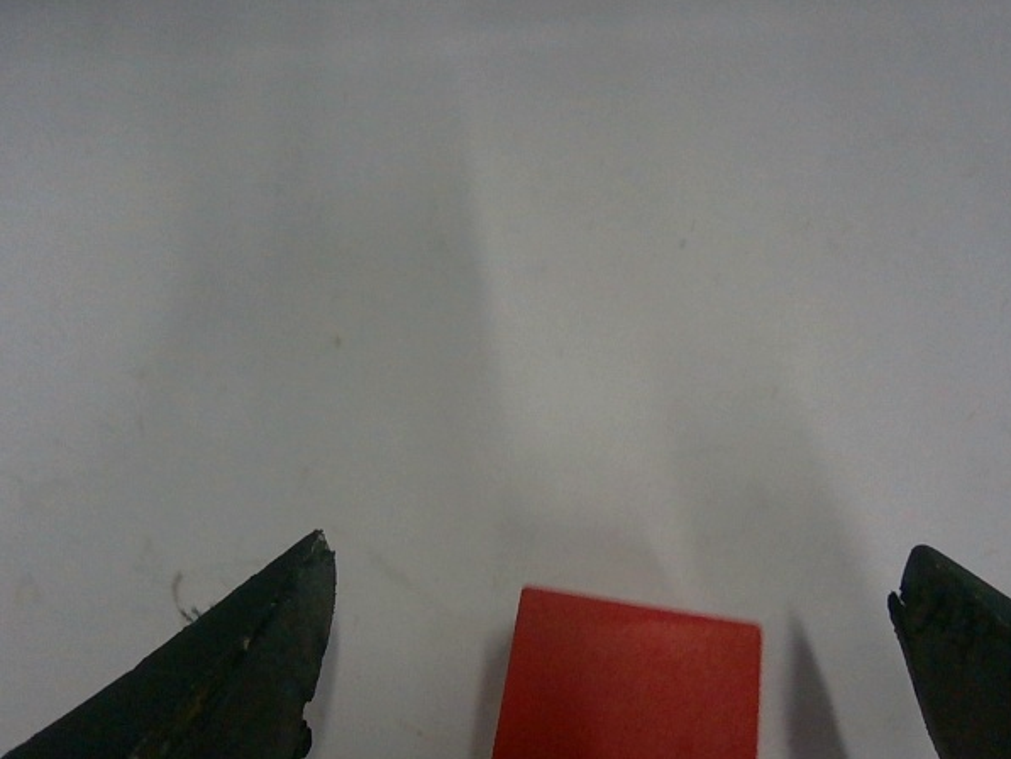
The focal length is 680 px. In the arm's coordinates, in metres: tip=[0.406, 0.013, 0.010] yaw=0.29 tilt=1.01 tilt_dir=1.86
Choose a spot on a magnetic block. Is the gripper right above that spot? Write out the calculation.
Magnetic block: at (622, 698)
Where the gripper would land: (603, 594)
Error right in the image ~ -0.001 m
Error up in the image ~ -0.020 m
Image right, in the arm's axes = (cos(yaw), sin(yaw)) = (cos(0.29), sin(0.29)) = (0.958, 0.286)
Image up, in the arm's axes = (-sin(yaw), cos(yaw)) = (-0.286, 0.958)
Move = error right * image right + error up * image up = -0.001 * (0.958, 0.286) + (-0.020) * (-0.286, 0.958) = (0.005, -0.019) m
Target = tip + move = (0.406, 0.013) + (0.005, -0.019) = (0.411, -0.006) m
Length of the move = sqrt(0.005**2 + (-0.019)**2) = 0.01965 m
Lined up (within 0.02 m)? 0.01965 < 0.02, so yes
